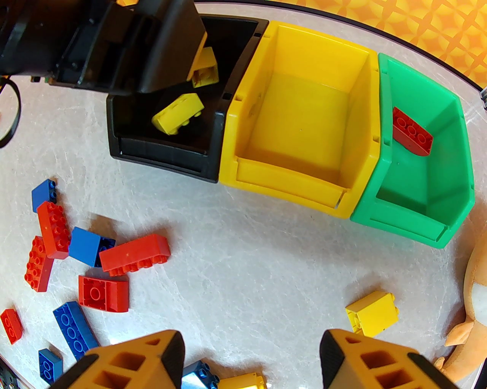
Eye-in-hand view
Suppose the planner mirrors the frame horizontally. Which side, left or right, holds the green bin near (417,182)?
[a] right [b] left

b

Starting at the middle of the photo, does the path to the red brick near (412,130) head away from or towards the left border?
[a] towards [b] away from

b

